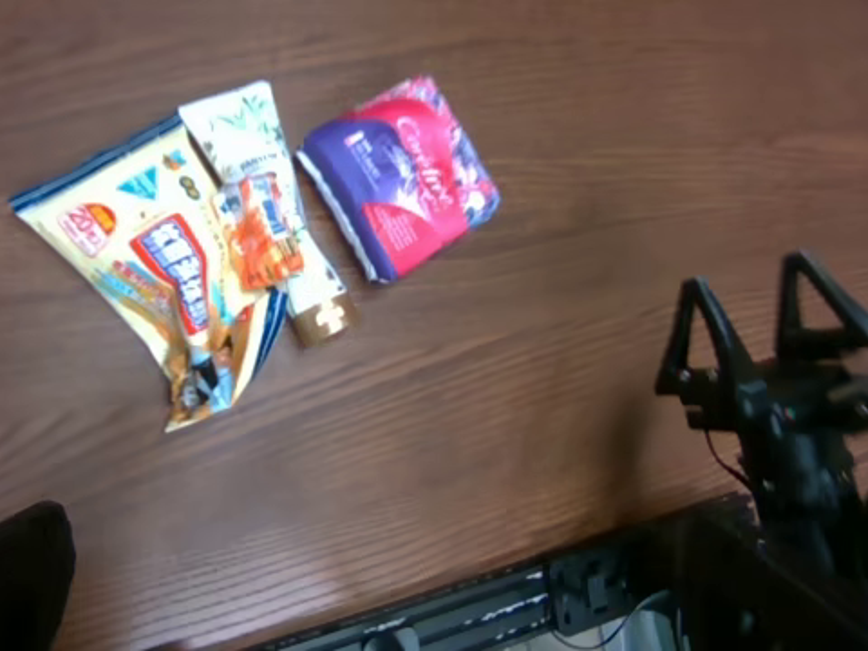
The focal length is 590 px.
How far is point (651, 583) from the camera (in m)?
0.534
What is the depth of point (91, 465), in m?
0.430
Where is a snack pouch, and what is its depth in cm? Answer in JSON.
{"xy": [122, 216], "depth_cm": 41.1}
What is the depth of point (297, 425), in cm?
47.9
